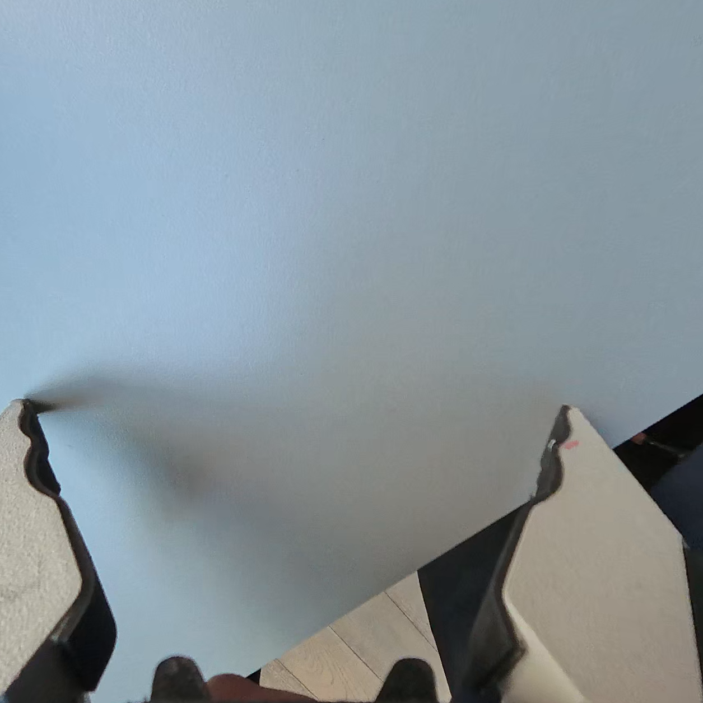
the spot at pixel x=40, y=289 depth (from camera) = 5 inches.
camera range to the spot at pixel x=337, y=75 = 5 inches.
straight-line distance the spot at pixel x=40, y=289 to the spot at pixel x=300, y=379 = 3 inches.
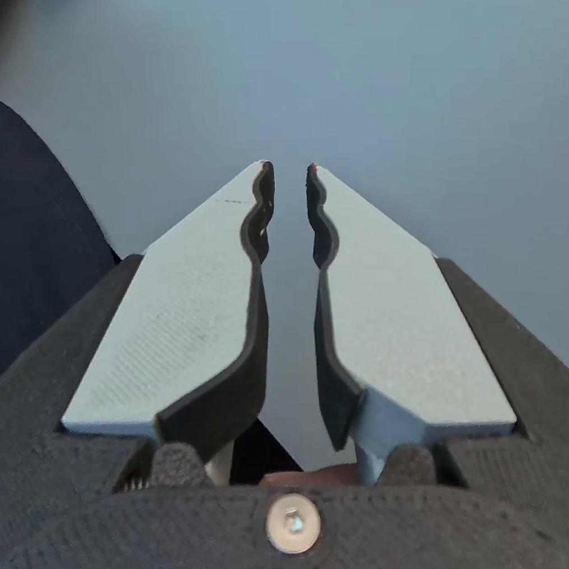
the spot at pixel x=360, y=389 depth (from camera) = 3 inches.
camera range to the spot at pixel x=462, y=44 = 7 inches.
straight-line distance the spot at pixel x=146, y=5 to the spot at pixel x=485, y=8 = 6 inches.
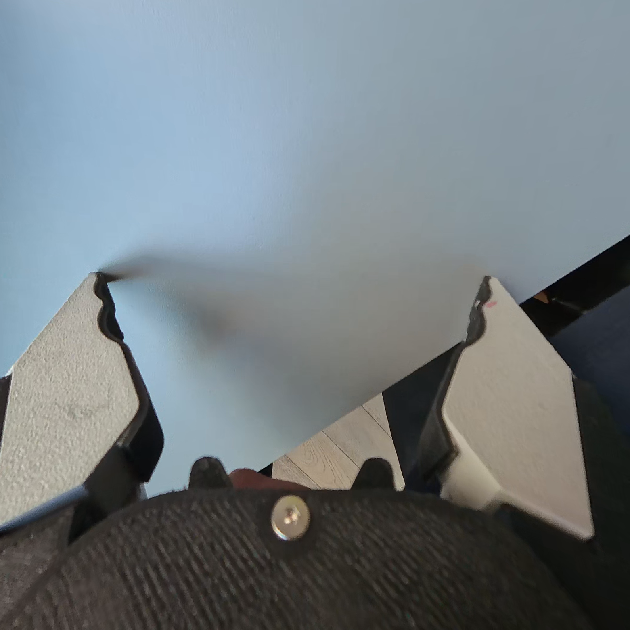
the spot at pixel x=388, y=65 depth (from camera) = 4 inches.
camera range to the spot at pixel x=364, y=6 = 4 inches.
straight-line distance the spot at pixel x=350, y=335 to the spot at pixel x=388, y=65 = 4 inches.
